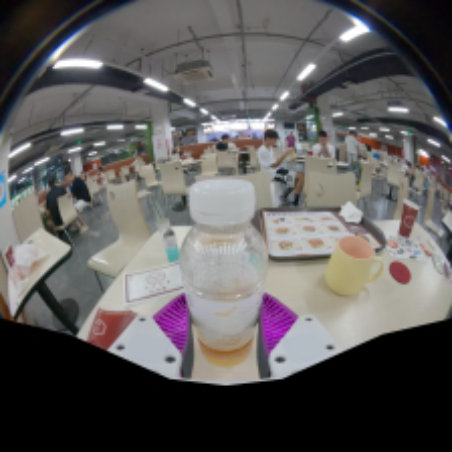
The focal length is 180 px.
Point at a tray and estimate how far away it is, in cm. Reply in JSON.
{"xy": [366, 227], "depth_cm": 45.8}
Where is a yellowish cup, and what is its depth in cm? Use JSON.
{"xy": [350, 269], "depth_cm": 24.2}
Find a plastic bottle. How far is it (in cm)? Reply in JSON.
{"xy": [222, 257], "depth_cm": 8.8}
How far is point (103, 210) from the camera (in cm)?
375.5
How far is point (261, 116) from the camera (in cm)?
666.4
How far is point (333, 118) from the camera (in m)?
5.532
